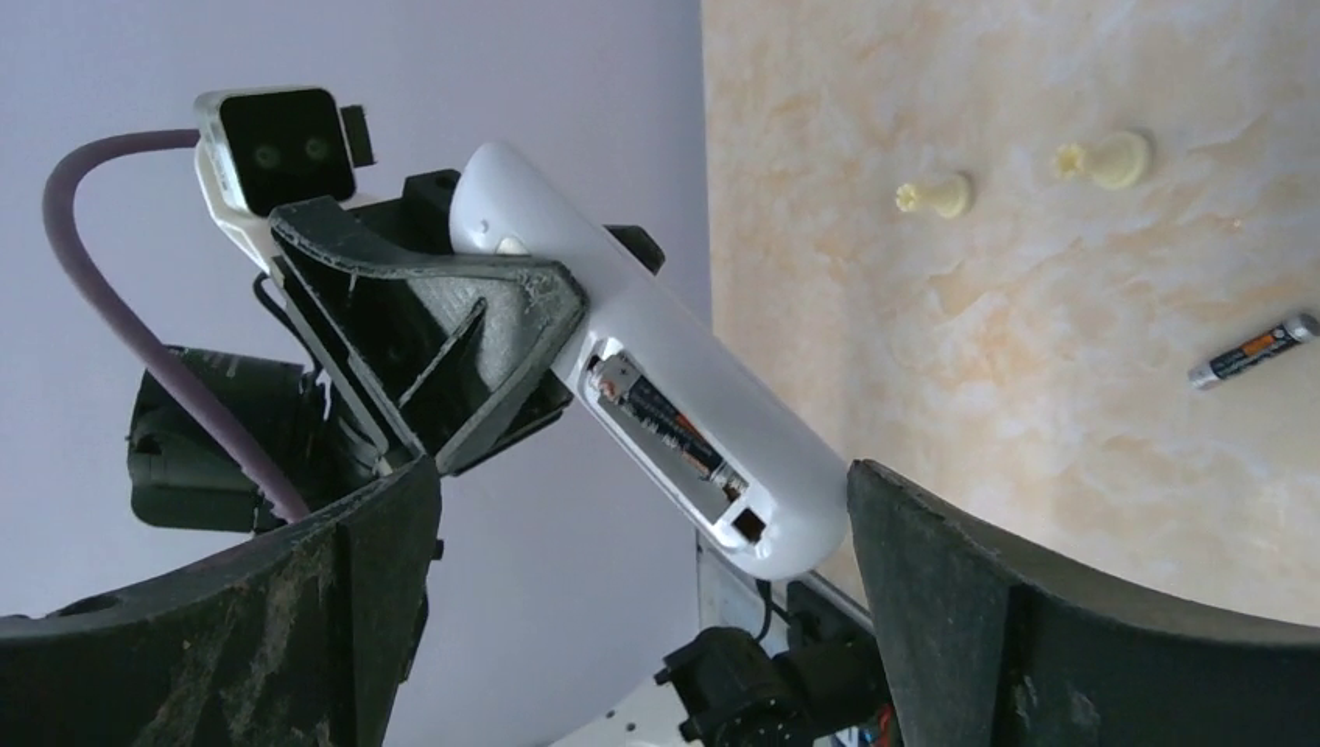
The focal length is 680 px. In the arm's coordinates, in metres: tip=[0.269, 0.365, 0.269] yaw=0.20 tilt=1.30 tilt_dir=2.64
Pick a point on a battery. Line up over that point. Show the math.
Battery: pixel (1216, 366)
Going straight down, the gripper lands at: (727, 460)
Error right in the picture ≈ -0.028 m, after correcting for the viewing angle (in raw pixels, the point is right of the landing spot)
Error up in the picture ≈ 0.005 m
Picture right, in the arm's axes = (cos(yaw), sin(yaw)) = (cos(0.20), sin(0.20)) = (0.980, 0.199)
Picture up, in the arm's axes = (-sin(yaw), cos(yaw)) = (-0.199, 0.980)
Move = error right × picture right + error up × picture up = -0.028 × (0.980, 0.199) + 0.005 × (-0.199, 0.980) = (-0.028, -0.001) m
Goal = tip + move = (0.269, 0.365) + (-0.028, -0.001) = (0.241, 0.364) m
Distance to move = √((-0.028)² + (-0.001)²) = 0.028 m
Lined up before moving (within 0.02 m)? 0.028 ≥ 0.02, so no
